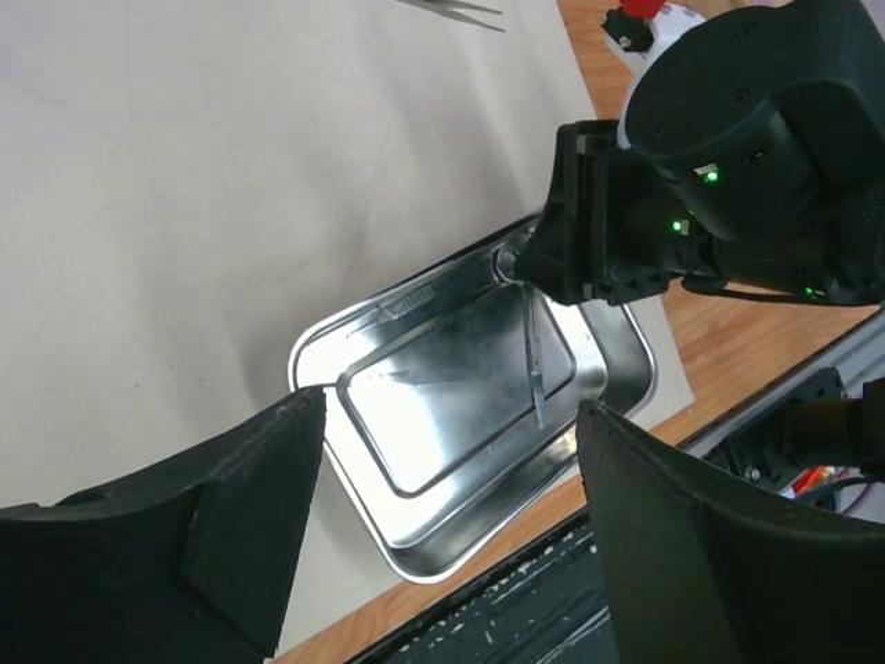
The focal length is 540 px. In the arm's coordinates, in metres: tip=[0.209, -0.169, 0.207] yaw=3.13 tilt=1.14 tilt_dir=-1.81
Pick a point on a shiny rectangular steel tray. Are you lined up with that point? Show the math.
Shiny rectangular steel tray: pixel (440, 448)
Where the gripper would land if lowered straight down: (306, 427)
Offset right in the image ~ 0.089 m
Offset up in the image ~ -0.011 m
Image right, in the arm's axes = (cos(yaw), sin(yaw)) = (cos(3.13), sin(3.13)) = (-1.000, 0.012)
Image up, in the arm's axes = (-sin(yaw), cos(yaw)) = (-0.012, -1.000)
Move = offset right * image right + offset up * image up = 0.089 * (-1.000, 0.012) + (-0.011) * (-0.012, -1.000) = (-0.089, 0.012) m
Goal = tip + move = (0.209, -0.169) + (-0.089, 0.012) = (0.120, -0.157) m
Length of the move = sqrt((-0.089)**2 + 0.012**2) = 0.090 m
Lined up (within 0.02 m)? 0.090 >= 0.02, so no
